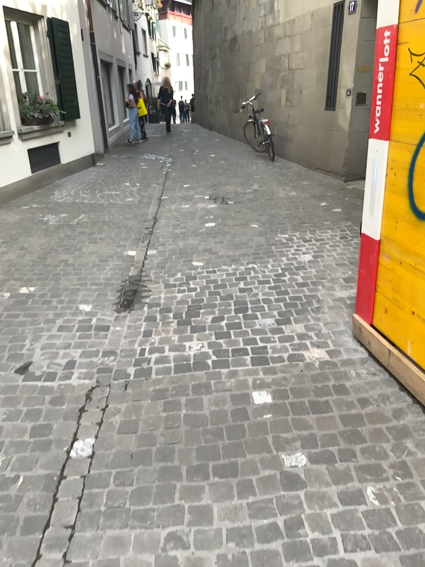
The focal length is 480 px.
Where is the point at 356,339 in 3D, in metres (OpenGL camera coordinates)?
(0.84, -0.36, -2.76)

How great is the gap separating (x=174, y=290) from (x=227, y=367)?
3.69ft

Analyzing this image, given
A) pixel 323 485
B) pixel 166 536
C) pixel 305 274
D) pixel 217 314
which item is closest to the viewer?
pixel 166 536

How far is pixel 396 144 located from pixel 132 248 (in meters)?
2.83

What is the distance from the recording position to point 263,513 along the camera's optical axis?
1.74 meters

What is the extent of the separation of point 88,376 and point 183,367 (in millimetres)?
524

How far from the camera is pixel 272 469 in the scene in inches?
75.9

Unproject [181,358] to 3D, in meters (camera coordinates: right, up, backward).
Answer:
(-0.17, -0.47, -2.73)

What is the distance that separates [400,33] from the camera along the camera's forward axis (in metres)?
2.04

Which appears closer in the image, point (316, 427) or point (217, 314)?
point (316, 427)

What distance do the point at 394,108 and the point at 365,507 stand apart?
1692mm

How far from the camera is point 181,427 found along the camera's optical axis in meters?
2.20

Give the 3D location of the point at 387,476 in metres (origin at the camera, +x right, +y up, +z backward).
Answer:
(0.69, -0.77, -1.85)

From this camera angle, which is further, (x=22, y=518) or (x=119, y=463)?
(x=119, y=463)

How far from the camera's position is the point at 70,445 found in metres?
2.14

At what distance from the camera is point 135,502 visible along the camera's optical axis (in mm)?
1827

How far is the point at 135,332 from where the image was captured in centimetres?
306

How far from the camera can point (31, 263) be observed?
4.17 m

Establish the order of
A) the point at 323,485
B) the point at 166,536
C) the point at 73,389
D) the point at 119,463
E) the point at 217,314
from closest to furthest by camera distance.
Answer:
the point at 166,536
the point at 323,485
the point at 119,463
the point at 73,389
the point at 217,314

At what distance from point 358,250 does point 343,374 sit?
664mm

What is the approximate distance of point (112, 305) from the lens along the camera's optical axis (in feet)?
11.2

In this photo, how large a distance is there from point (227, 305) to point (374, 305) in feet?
3.38
